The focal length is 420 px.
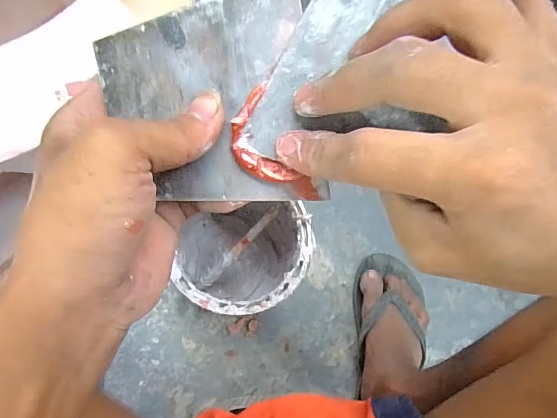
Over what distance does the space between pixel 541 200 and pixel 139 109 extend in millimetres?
167

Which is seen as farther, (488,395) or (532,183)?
(488,395)

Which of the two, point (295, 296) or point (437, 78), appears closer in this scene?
point (437, 78)

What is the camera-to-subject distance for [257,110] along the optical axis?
202 millimetres

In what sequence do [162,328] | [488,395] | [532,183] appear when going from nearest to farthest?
[532,183], [488,395], [162,328]

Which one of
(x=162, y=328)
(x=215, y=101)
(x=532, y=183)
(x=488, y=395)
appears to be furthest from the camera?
(x=162, y=328)

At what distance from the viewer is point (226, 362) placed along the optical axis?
2.032ft

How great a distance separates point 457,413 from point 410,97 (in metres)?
0.346

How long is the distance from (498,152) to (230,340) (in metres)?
0.548

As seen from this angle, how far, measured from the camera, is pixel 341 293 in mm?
677

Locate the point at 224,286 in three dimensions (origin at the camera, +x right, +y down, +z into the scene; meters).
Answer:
(-0.084, 0.120, 0.635)

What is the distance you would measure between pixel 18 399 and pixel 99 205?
88 millimetres

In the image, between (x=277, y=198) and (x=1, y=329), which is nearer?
(x=1, y=329)

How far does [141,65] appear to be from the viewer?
20.0 cm

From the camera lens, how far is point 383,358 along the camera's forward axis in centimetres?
57.9

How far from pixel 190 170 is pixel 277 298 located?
0.268 m

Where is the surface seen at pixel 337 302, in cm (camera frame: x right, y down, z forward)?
(9.2, 15.0, 67.3)

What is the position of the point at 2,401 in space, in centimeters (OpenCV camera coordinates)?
(-11.0, 7.7, 15.3)

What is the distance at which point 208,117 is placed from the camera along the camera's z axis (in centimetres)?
19.1

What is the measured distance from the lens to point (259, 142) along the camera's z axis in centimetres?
20.1

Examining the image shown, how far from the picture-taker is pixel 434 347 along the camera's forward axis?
0.665 meters

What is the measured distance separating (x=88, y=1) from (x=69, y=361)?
0.487 m

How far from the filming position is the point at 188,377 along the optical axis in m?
0.606
